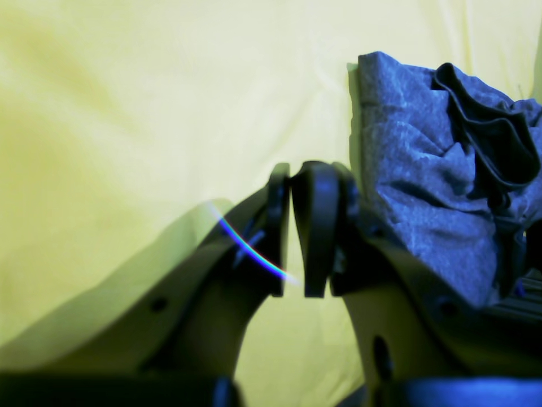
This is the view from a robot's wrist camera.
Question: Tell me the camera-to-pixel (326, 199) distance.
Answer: Around 0.089 m.

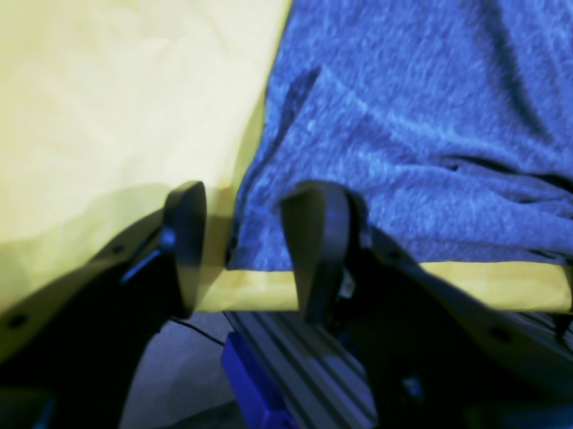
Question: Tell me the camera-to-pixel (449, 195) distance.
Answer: Around 0.197 m.

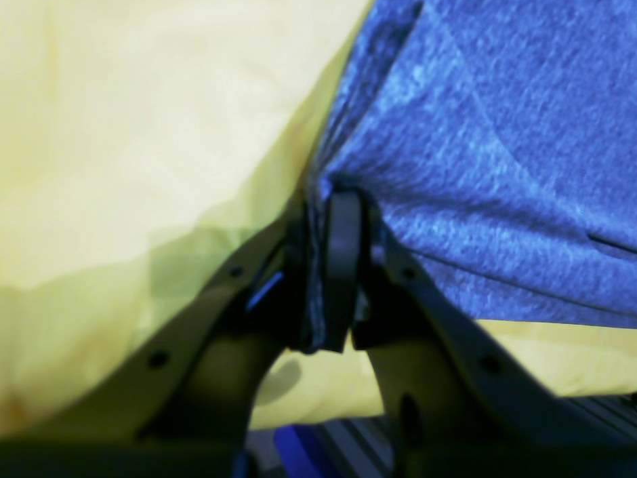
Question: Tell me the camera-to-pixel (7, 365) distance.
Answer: Around 0.098 m.

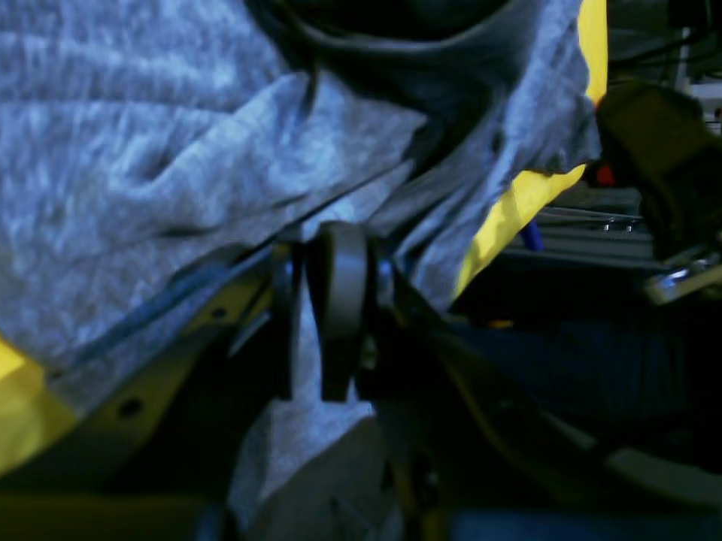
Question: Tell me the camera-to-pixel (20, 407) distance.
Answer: Around 0.104 m.

